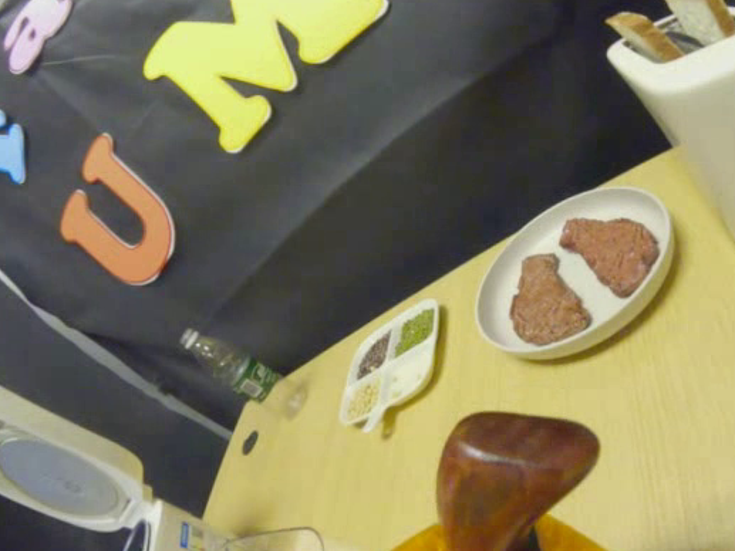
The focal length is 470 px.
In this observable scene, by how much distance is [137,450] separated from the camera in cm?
96.4

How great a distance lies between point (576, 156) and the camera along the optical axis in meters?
0.545

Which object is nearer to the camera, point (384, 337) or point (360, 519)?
point (360, 519)

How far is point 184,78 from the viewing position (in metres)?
0.676

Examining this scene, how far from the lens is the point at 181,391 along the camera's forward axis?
1.121m

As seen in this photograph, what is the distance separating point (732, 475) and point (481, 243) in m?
0.539

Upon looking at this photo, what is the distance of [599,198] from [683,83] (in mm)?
233

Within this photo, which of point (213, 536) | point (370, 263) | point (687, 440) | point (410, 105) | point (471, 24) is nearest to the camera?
point (687, 440)

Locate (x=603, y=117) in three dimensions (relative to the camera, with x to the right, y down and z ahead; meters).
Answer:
(0.284, -0.246, 0.500)

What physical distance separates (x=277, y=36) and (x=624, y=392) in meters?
0.684

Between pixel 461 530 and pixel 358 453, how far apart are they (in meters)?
0.416

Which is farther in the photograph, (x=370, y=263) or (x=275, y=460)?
(x=370, y=263)

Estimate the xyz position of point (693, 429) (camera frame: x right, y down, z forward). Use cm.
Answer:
(17.7, 9.4, 19.0)

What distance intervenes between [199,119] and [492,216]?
526 millimetres

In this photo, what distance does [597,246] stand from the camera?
0.362m

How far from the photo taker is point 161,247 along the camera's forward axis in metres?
0.879

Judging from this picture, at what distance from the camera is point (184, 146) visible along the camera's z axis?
745 millimetres

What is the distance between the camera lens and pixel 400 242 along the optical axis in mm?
708

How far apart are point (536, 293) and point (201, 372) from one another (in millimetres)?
917

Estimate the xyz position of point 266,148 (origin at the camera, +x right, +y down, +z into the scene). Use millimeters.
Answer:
(-170, -231, 698)

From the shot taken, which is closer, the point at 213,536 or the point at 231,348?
the point at 213,536

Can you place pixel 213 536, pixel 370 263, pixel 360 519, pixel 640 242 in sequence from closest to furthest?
pixel 640 242 < pixel 360 519 < pixel 213 536 < pixel 370 263

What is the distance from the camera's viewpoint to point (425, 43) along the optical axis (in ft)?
1.729
